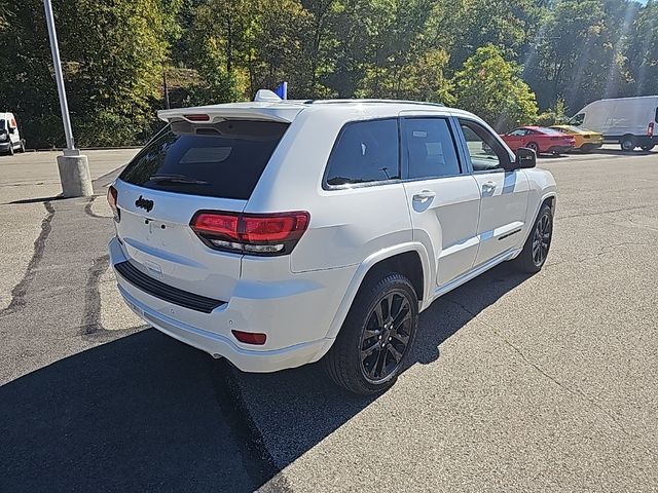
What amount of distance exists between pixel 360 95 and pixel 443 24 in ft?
31.8

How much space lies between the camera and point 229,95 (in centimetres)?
2964

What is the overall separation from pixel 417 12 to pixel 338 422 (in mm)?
33672

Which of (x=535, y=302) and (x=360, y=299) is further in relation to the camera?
(x=535, y=302)

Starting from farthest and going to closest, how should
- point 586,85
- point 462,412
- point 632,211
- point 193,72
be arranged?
point 586,85
point 193,72
point 632,211
point 462,412

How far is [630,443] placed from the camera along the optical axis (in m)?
2.50

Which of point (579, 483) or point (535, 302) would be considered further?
point (535, 302)

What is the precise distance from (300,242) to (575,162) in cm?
1828

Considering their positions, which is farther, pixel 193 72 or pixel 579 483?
pixel 193 72

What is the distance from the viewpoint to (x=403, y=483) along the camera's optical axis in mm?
2229

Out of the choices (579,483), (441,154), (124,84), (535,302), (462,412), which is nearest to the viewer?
(579,483)

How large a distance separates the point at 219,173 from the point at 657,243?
21.3ft

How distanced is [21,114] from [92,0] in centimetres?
706

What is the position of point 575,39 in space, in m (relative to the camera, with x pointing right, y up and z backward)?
(25.23, 21.23, -47.72)

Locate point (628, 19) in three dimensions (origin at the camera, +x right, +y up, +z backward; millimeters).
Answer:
(32098, 24390, -49875)

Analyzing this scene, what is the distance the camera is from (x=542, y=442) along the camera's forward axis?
98.8 inches

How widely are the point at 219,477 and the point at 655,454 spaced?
2.23 m

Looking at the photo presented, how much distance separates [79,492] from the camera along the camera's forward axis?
2145 mm

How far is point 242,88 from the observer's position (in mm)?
30281

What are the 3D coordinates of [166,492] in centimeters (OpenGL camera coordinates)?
(-75, -114, -216)

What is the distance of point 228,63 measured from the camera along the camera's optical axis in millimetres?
31359

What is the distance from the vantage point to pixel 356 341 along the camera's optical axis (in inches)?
106

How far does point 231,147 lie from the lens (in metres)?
2.55
